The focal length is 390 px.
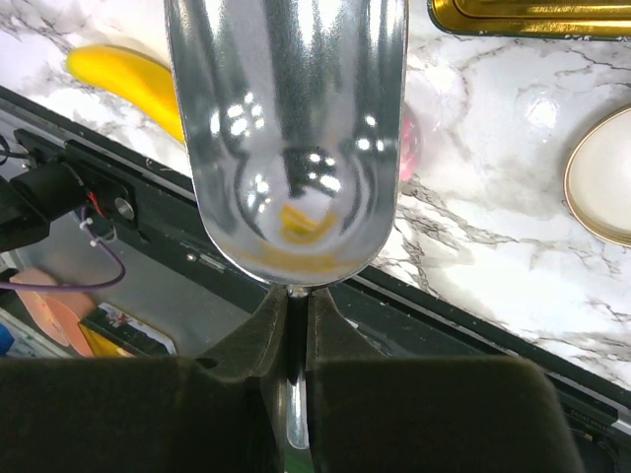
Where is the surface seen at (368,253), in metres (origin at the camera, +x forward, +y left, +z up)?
(0.128, -0.016, -0.005)

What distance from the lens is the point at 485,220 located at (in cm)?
26.4

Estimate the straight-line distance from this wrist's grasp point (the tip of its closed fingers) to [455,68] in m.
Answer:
0.161

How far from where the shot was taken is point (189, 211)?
423 mm

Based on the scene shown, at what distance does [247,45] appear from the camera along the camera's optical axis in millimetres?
100

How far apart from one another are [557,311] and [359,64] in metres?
0.256

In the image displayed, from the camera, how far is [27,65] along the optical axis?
1.356ft

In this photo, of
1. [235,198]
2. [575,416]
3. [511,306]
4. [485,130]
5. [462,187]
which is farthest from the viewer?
[575,416]

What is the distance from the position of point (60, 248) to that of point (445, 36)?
0.695 meters

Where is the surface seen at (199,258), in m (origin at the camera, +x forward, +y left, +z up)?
(0.460, 0.141, -0.024)

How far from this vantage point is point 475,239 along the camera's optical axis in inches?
10.89

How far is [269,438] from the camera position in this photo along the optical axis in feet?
0.199

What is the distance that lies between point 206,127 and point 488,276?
0.246 m

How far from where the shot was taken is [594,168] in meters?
0.213

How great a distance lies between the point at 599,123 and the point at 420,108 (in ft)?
0.313

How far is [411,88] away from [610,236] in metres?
0.147

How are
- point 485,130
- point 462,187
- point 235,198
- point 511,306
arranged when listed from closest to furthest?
point 235,198 < point 485,130 < point 462,187 < point 511,306

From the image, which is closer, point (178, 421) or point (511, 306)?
point (178, 421)

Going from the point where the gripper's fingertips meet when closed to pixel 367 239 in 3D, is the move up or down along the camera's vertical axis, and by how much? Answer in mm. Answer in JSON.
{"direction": "up", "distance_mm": 19}

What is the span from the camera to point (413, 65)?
0.755ft

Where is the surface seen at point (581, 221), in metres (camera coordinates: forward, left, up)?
(0.226, -0.155, 0.010)

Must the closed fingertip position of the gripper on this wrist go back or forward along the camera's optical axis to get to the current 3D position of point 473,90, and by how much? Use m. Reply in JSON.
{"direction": "forward", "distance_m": 0.073}

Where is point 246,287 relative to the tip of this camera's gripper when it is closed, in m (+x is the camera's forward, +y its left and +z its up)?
(0.297, 0.076, -0.036)

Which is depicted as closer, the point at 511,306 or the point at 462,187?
the point at 462,187

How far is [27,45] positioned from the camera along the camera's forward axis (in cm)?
39.3

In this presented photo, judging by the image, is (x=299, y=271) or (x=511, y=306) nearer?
(x=299, y=271)

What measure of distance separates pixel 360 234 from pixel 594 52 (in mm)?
164
